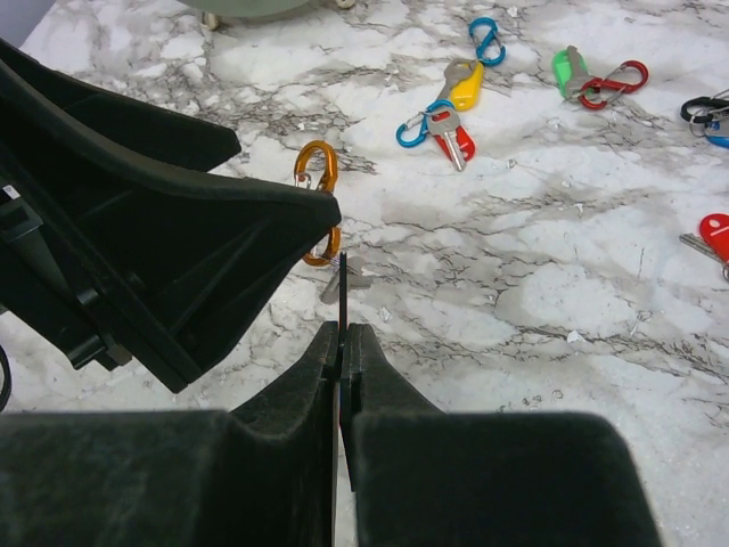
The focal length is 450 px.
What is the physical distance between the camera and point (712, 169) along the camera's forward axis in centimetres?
29.0

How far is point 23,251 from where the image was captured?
0.389 feet

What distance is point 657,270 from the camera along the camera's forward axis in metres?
0.28

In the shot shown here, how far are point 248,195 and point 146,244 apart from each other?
0.105ft

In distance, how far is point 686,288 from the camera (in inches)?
10.60

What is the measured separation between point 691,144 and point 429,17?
0.788ft

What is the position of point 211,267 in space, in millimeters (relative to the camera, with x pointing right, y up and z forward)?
(-47, 3, 136)

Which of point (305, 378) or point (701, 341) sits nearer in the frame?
point (305, 378)

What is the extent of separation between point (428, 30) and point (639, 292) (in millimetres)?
283

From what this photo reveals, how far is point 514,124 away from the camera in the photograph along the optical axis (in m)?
0.34

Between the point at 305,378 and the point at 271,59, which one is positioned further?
the point at 271,59

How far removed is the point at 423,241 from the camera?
1.075 ft

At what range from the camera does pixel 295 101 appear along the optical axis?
0.41 meters

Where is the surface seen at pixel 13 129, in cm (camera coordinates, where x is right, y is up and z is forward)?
(-7.1, 2.9, 8.9)

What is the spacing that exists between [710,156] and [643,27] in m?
0.12

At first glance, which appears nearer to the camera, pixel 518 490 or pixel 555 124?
pixel 518 490

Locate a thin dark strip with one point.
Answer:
[342,279]

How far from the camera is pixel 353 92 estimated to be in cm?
39.4
